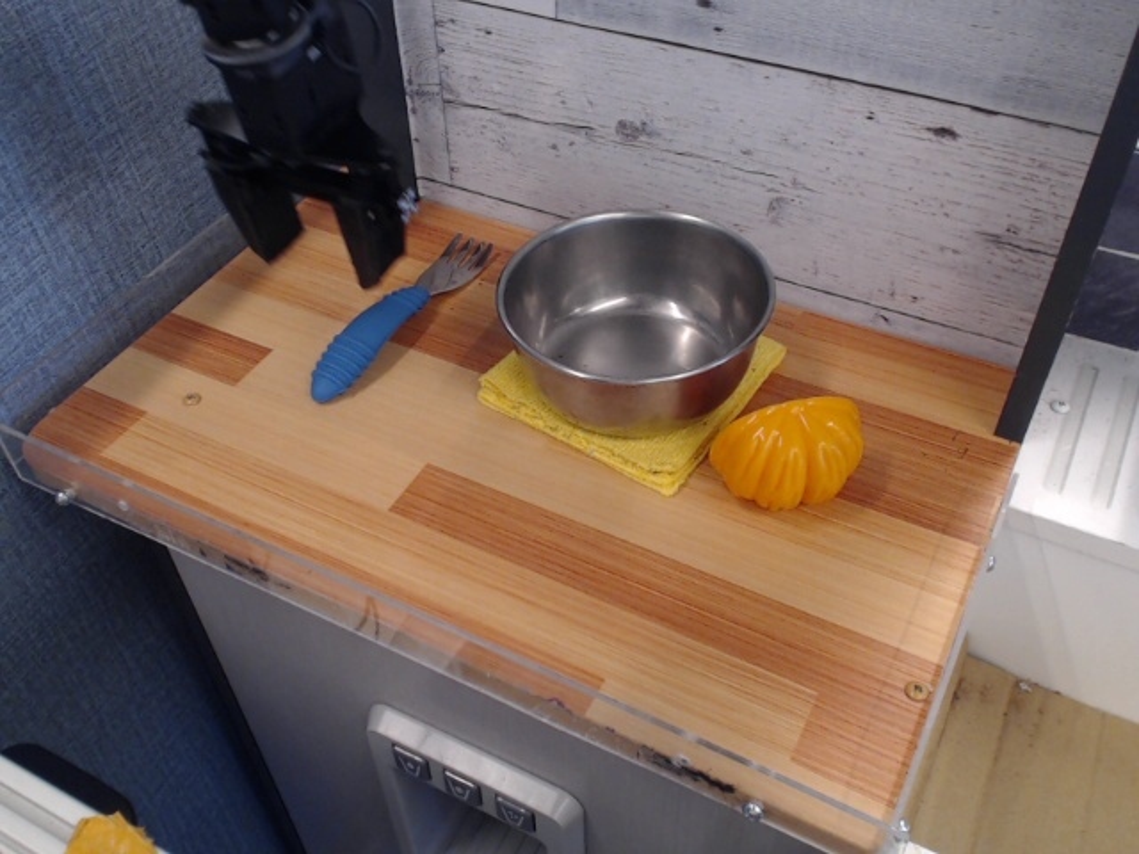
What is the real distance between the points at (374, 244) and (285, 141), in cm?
5.2
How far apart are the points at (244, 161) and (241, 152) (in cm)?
0.4
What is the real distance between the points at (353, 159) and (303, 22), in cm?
5.2
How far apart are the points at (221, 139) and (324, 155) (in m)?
0.061
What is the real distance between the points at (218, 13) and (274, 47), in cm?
2.2
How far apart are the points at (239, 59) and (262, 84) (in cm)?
1.6
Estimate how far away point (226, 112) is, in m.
0.445
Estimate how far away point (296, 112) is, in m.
0.410
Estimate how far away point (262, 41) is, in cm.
38.8
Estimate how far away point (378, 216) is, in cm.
43.4
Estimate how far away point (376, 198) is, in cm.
42.9
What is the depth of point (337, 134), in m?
0.429
